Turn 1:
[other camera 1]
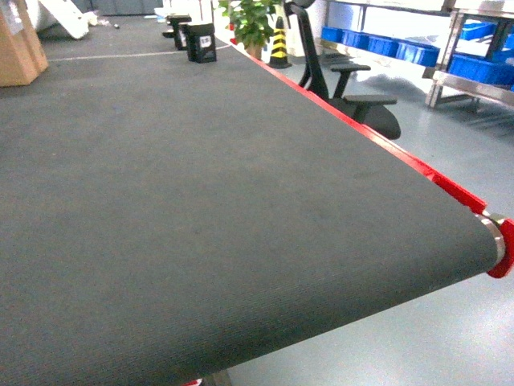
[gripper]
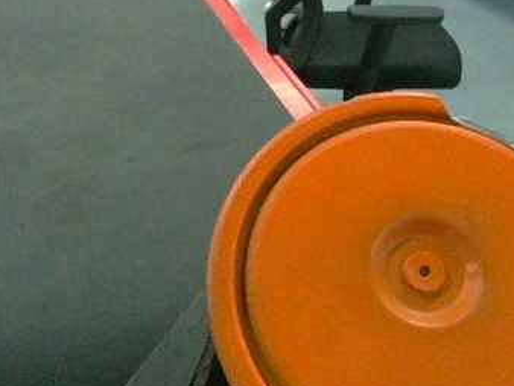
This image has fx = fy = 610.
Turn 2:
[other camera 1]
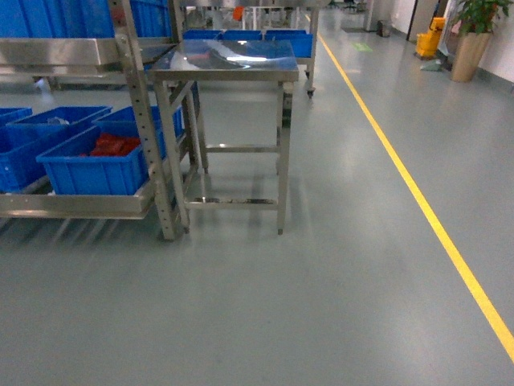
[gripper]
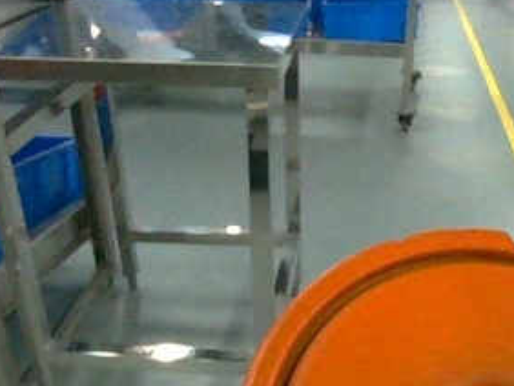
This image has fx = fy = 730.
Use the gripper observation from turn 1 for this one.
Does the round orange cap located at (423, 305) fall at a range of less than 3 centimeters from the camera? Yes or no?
no
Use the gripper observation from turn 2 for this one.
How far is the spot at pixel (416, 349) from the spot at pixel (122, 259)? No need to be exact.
around 203 centimeters
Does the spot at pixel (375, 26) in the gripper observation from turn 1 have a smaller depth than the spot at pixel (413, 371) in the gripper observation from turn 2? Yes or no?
no
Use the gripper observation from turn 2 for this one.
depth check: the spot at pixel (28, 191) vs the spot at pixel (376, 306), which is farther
the spot at pixel (28, 191)
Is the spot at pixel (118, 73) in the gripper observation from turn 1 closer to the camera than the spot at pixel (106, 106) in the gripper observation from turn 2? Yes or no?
yes
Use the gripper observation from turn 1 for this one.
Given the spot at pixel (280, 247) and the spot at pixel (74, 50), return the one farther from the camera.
the spot at pixel (74, 50)
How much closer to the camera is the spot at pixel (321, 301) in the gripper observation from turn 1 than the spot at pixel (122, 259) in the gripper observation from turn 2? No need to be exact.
199 centimeters
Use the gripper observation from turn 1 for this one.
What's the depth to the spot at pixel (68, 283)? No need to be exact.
around 43 centimeters
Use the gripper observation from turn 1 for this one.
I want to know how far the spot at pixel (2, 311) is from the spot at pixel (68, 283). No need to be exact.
around 4 centimeters
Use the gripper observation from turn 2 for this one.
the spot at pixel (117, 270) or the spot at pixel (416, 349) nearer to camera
the spot at pixel (416, 349)
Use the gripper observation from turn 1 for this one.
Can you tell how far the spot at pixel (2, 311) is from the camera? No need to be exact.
around 41 centimeters
